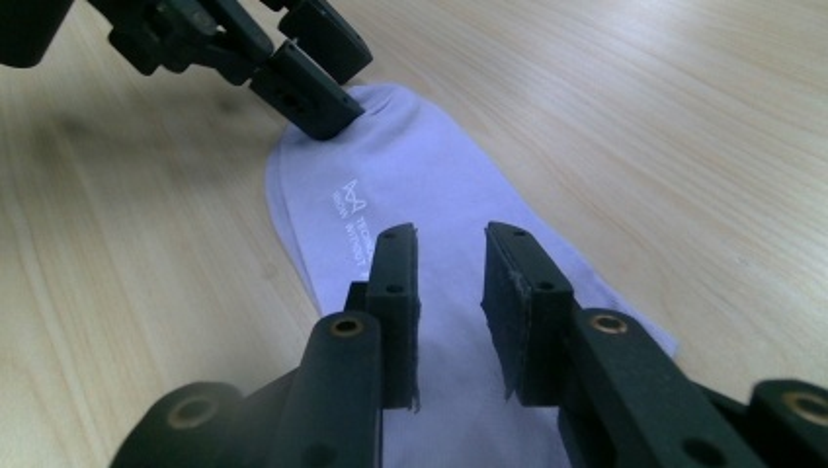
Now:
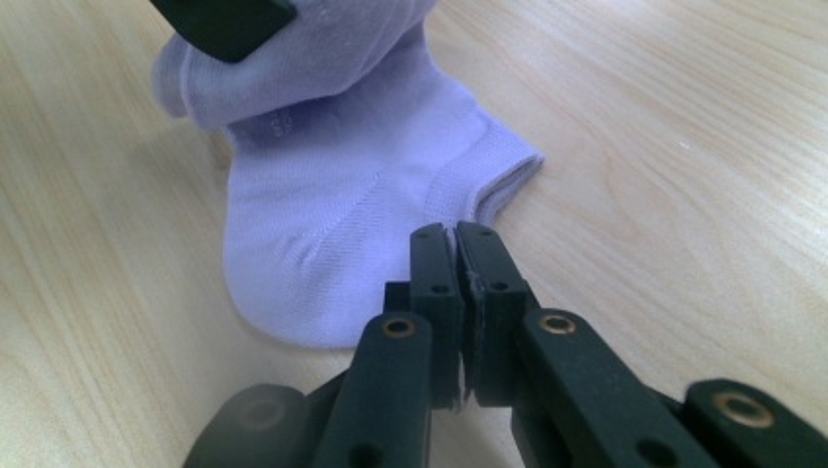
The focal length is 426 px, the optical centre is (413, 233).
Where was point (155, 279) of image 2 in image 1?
hidden
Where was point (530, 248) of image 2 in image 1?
hidden
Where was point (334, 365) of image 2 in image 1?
out of view
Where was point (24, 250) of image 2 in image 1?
[67, 368]
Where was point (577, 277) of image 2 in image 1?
hidden
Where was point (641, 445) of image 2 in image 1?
on the gripper
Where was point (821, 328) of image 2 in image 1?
out of view
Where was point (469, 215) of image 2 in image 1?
hidden
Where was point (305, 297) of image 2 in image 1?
hidden
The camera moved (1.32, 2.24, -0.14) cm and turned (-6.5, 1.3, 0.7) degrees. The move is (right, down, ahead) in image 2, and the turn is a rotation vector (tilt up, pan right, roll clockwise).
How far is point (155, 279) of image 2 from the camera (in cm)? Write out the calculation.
In image 1: hidden, so can't triangulate
Depth: about 12.5 cm
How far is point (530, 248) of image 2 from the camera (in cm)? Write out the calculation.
In image 1: hidden, so can't triangulate
Depth: about 12.8 cm
